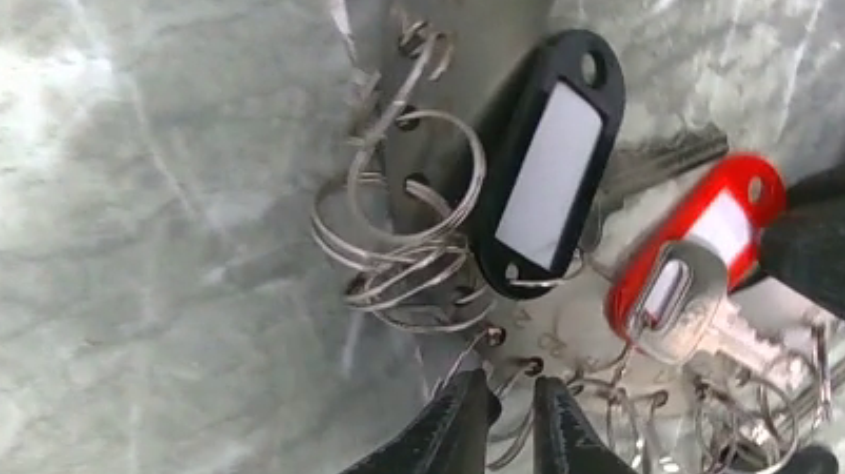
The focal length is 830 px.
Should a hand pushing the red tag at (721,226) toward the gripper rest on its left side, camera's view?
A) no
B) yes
A
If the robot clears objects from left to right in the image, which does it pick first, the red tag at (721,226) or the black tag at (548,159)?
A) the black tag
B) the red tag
A
